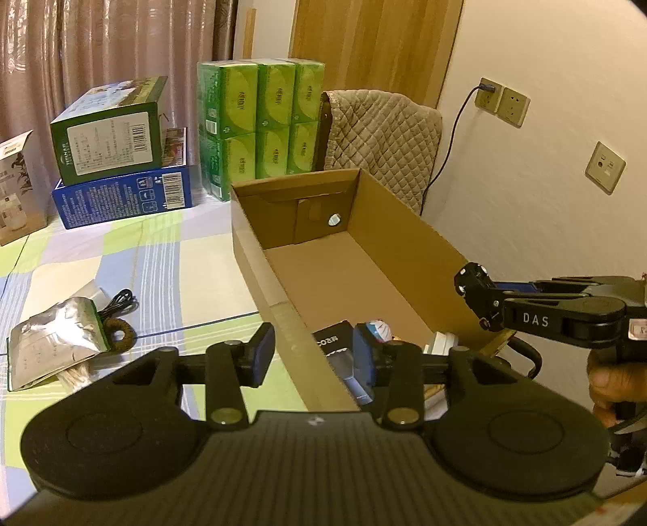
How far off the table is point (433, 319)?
2.5 centimetres
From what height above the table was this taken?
33.3 centimetres
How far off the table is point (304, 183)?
11.7 centimetres
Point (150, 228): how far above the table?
0.0 centimetres
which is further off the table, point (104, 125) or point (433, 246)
point (104, 125)
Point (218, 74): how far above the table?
24.8 centimetres
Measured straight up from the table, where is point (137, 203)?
2.8 centimetres
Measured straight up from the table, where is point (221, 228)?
0.0 centimetres
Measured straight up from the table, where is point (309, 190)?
10.2 centimetres
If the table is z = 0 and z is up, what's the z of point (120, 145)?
14.8 centimetres
